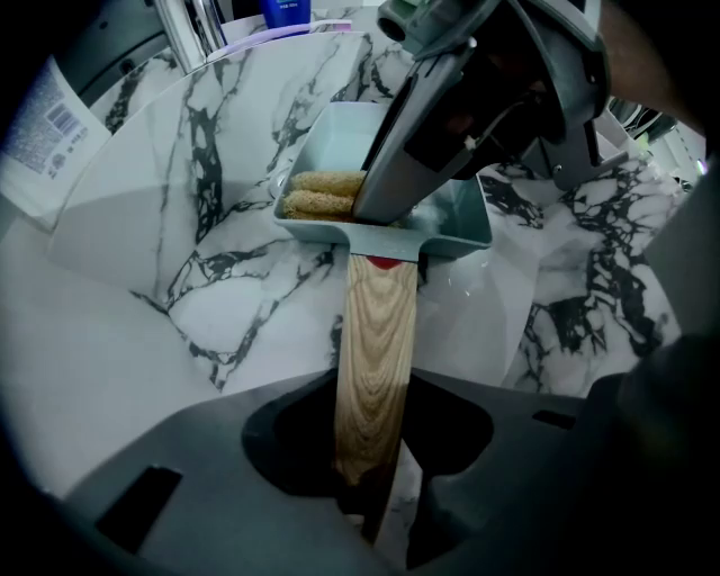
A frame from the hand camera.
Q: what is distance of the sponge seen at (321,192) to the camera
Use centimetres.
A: 10.7
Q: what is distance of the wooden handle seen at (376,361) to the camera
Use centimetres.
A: 7.3
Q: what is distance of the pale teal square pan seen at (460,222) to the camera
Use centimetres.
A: 14.1
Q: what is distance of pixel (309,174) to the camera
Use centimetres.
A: 10.4
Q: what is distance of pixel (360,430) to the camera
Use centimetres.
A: 6.0
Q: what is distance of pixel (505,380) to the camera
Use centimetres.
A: 11.0
